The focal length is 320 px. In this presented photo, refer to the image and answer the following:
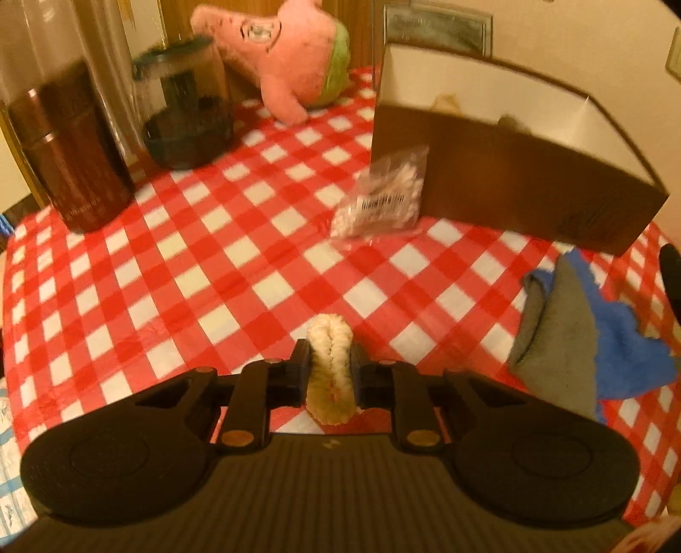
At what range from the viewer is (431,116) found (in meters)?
0.21

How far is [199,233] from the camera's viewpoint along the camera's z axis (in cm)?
29.8

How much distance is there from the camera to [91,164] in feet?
0.85

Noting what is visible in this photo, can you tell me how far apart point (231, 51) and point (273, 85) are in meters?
0.08

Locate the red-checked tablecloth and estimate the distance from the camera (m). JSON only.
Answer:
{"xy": [213, 255], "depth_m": 0.282}

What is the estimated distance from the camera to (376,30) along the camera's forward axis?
398 mm

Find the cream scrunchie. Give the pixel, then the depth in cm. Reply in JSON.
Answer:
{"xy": [330, 370], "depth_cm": 13.5}

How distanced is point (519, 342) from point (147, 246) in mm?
357

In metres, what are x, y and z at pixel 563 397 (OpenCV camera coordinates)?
(0.177, 0.096, 0.180)

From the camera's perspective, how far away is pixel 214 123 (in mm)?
329

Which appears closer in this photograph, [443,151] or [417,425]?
[417,425]

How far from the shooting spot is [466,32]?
38.7cm

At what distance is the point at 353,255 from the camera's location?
28.1 centimetres

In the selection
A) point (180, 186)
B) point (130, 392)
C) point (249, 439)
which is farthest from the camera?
point (180, 186)

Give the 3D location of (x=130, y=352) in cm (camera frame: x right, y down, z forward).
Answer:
(-16.8, 6.8, 22.2)

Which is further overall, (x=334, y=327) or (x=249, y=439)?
(x=334, y=327)

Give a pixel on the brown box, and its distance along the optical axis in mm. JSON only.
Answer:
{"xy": [511, 179], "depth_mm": 243}

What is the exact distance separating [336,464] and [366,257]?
0.23 meters

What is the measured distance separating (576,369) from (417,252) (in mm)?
178

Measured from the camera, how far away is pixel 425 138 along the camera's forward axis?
0.763ft
